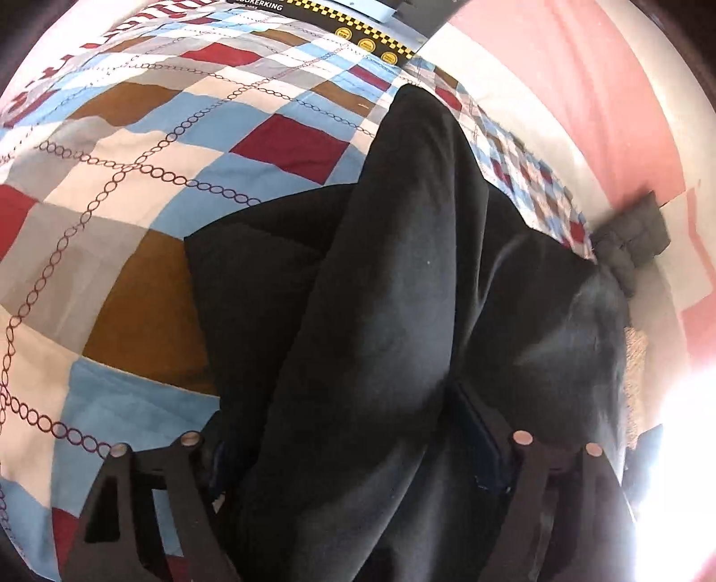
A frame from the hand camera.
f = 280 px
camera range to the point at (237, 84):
17.3 centimetres.
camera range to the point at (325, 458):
7.0 centimetres.
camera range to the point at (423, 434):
8.7 centimetres.
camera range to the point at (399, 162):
10.4 centimetres.
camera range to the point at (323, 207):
12.9 centimetres.
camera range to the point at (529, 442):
6.0 centimetres.
